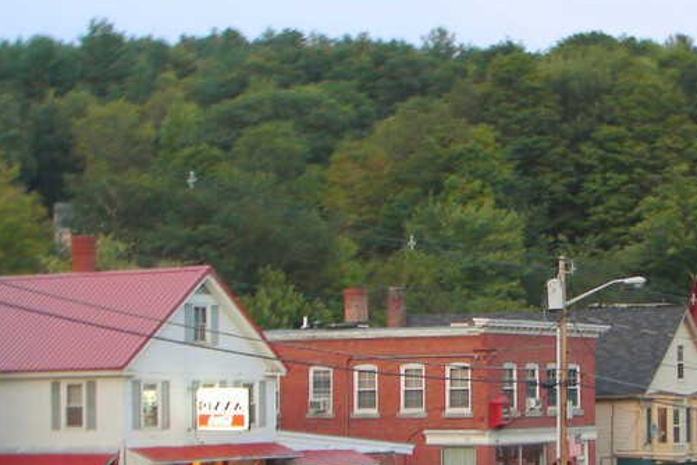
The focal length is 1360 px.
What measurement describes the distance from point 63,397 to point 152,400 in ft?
8.09

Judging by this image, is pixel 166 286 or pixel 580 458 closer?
pixel 166 286

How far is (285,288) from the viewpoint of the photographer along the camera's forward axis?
238 feet

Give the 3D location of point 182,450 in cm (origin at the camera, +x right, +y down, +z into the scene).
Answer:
(-470, 619, 3878)

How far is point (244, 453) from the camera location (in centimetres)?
4057

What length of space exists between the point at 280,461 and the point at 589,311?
83.7 ft

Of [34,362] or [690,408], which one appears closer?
[34,362]

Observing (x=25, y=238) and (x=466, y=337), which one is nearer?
(x=466, y=337)

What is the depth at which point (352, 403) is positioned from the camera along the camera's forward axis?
50.2 meters

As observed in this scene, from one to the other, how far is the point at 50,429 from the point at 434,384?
50.3 ft

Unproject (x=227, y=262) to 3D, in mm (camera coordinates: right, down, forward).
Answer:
(-6894, 1715, 78005)

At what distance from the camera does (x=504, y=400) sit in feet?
157

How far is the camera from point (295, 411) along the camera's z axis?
5140cm

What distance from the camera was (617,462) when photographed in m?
54.9

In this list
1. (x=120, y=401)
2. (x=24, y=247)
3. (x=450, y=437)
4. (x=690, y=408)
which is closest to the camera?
(x=120, y=401)

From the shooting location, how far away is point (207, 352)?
41.6 metres

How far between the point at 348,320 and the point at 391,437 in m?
6.16

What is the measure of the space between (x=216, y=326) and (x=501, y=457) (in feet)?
41.5

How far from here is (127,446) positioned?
37638 mm

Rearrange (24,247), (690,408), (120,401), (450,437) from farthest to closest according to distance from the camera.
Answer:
1. (24,247)
2. (690,408)
3. (450,437)
4. (120,401)

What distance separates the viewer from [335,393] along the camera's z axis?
1996 inches

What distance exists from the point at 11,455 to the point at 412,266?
43.6m

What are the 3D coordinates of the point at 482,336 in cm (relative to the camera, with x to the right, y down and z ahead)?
(473, 367, 4785)
